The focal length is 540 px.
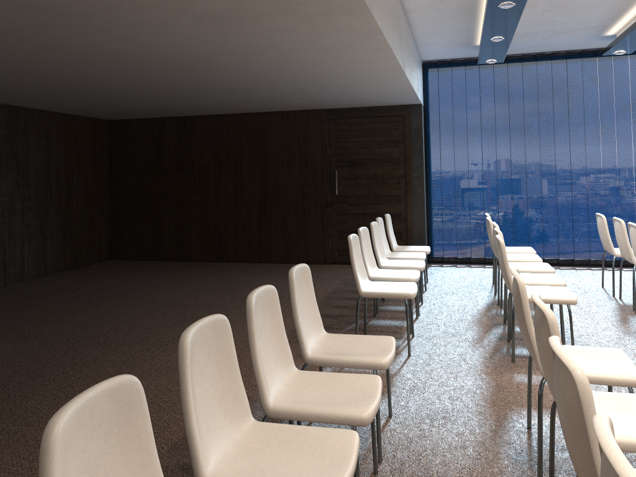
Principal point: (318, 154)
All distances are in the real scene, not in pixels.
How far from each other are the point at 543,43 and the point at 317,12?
16.5ft

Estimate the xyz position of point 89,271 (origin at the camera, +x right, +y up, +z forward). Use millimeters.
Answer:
(-3513, -1801, 8356)

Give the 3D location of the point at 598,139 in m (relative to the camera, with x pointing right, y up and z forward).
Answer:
(4.05, 0.22, 7.86)

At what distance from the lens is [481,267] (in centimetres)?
803

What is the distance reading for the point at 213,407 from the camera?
75.0 inches

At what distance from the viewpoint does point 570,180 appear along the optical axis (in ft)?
26.0

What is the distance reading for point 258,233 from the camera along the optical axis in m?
8.85

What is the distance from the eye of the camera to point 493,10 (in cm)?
515

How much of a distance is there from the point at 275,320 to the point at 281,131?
637 cm

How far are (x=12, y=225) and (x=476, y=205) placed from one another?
664 cm

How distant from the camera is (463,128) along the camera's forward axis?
27.4ft

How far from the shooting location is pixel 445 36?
7.02 metres

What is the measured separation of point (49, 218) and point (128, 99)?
2.44m

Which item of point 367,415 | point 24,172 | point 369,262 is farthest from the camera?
point 24,172

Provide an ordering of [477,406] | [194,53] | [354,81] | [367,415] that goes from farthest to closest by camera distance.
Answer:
[354,81] → [194,53] → [477,406] → [367,415]

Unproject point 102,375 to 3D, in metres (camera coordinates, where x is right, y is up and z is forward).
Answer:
(-1.55, -1.58, 3.90)

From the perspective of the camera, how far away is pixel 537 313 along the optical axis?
2131 mm

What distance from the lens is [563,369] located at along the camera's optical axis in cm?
150

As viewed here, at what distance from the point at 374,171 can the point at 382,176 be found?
151 mm

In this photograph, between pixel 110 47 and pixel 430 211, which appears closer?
pixel 110 47

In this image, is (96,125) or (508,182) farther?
(96,125)

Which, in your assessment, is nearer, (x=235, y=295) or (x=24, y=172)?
(x=235, y=295)

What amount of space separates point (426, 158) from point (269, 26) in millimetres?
5218
